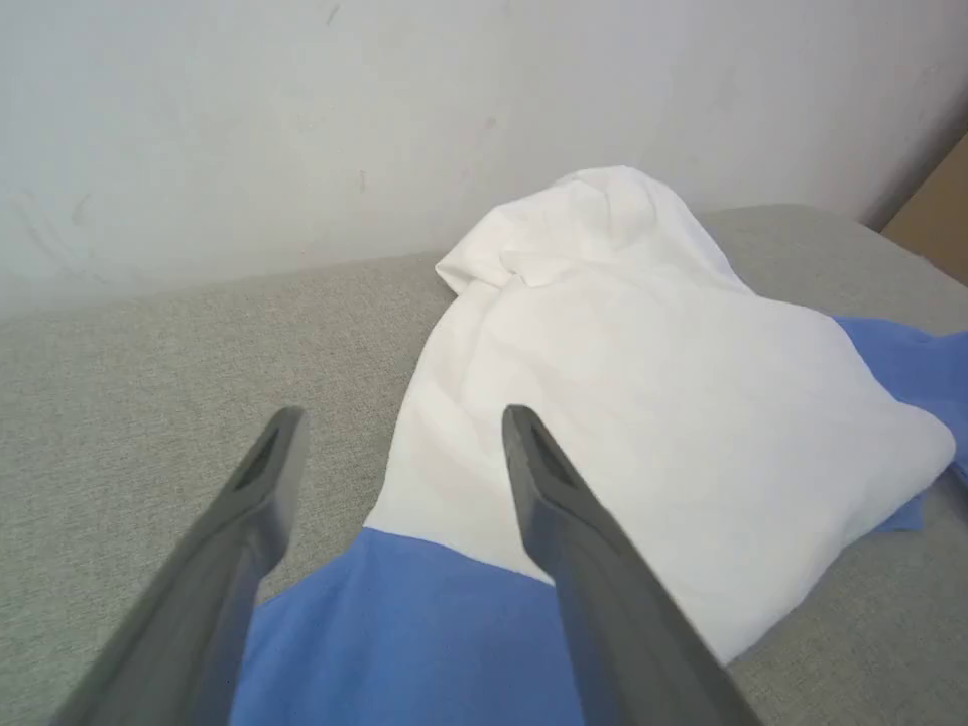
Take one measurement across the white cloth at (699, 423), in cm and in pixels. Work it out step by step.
True size ≈ 23.8 cm
Edge pixels: (437, 324), (905, 501)
Size in the image = √((905 - 437)² + (501 - 324)²) = 500 px
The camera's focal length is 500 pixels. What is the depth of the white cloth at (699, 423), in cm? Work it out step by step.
Depth = focal length × true size / size in the image = 500 × 23.8 / 500 = 23.8 cm
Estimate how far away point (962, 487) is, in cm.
25.8
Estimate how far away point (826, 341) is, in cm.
30.4
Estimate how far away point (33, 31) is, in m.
0.294
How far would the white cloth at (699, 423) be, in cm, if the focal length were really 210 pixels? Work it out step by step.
Depth = focal length × true size / size in the image = 210 × 23.8 / 500 = 10.0 cm
